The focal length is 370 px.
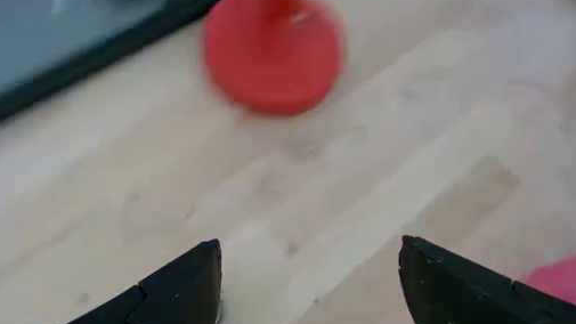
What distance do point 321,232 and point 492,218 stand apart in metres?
0.184

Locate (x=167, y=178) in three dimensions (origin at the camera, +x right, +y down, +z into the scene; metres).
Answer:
(-0.115, 0.016, 0.348)

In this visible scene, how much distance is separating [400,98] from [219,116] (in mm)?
204

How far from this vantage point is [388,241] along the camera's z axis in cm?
36.3

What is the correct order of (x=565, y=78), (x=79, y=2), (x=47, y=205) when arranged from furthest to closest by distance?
(x=565, y=78) > (x=79, y=2) > (x=47, y=205)

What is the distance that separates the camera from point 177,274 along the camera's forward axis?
7.8 centimetres

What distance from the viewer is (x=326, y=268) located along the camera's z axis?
0.344 metres

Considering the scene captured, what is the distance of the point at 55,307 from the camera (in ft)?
0.962

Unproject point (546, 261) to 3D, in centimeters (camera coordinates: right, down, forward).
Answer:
(26.6, 10.3, 38.2)

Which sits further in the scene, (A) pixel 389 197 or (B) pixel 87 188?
(A) pixel 389 197

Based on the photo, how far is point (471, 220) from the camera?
0.384 m

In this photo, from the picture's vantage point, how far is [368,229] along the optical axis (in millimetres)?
364

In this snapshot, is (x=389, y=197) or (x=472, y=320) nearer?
(x=472, y=320)

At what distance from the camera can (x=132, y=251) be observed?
0.320m

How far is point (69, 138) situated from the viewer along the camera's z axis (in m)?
0.346

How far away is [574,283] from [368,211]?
0.725 feet

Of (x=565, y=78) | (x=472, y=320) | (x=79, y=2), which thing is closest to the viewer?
(x=472, y=320)

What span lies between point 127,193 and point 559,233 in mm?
444

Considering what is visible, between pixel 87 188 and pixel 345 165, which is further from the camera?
pixel 345 165

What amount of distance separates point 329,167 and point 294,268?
0.108m

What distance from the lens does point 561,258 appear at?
385mm

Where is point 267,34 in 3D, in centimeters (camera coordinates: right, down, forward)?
(-2.2, -13.2, 39.3)

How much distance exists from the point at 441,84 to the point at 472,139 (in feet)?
0.239
